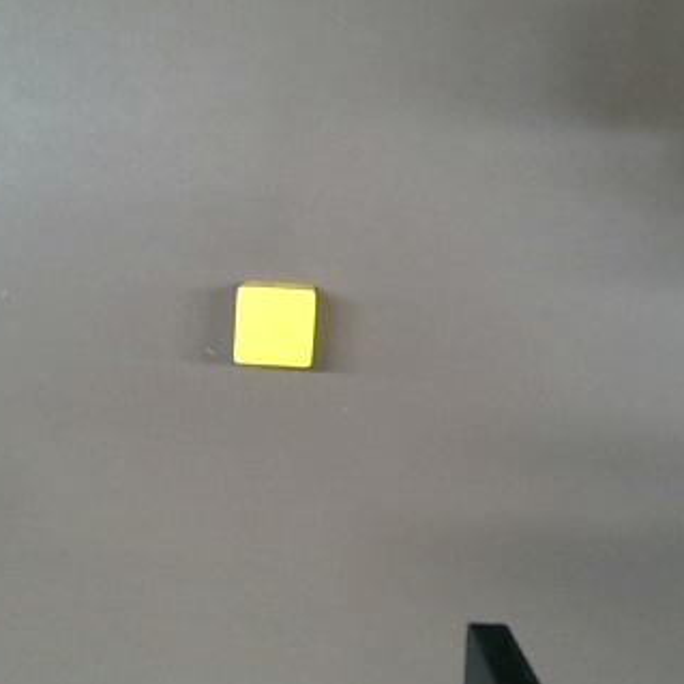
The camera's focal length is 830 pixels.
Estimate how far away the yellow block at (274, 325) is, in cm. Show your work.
Actual size ≈ 5.1 cm
Edge pixels: (273, 364), (277, 283)
Apparent size = sqrt((277 - 273)^2 + (364 - 283)^2) = 81 px
Distance = focal length * actual size / apparent size = 830 * 5.1 / 81 = 52.3 cm
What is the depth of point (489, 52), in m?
0.546
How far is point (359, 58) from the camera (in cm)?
55.0
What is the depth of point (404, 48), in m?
0.548
